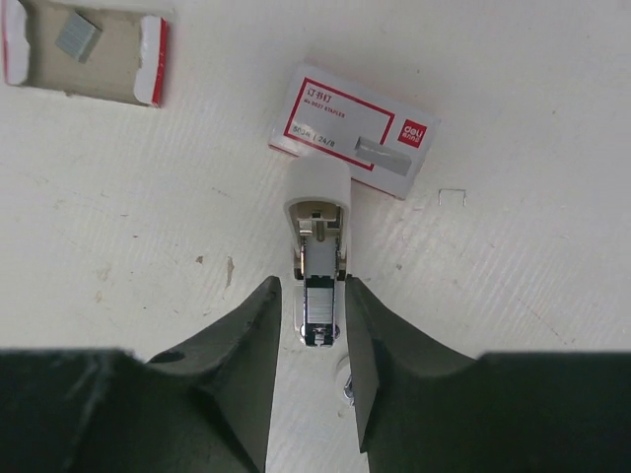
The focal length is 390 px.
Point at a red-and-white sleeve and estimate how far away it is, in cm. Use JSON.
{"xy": [353, 128], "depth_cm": 16.9}
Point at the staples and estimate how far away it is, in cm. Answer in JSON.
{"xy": [77, 37], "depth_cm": 18.0}
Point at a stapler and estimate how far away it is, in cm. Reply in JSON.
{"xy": [317, 256], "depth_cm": 17.3}
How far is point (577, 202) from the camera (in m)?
0.18
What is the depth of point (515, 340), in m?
0.20
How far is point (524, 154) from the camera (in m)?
0.18
